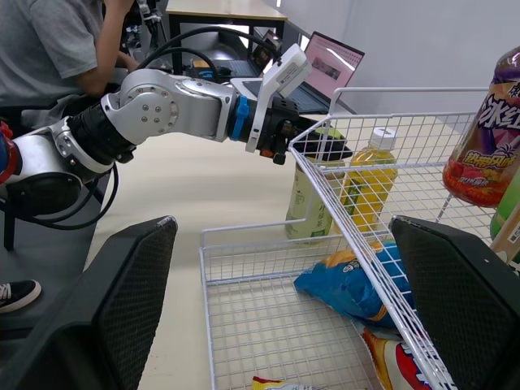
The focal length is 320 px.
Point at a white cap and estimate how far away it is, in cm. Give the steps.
Location: (383, 136)
Opposite edges: (371, 137), (396, 139)
Size in the image = sqrt((396 - 371)^2 + (139 - 137)^2) = 25 px
Physical size: about 2.7 cm
Depth = focal length * physical size / size in the image = 320 * 2.7 / 25 = 34.6 cm
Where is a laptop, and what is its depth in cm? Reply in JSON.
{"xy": [335, 60], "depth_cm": 110.0}
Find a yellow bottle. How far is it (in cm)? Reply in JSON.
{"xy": [367, 187], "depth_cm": 36.5}
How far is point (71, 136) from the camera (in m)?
0.313
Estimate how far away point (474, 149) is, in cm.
24.7
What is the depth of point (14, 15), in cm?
84.0
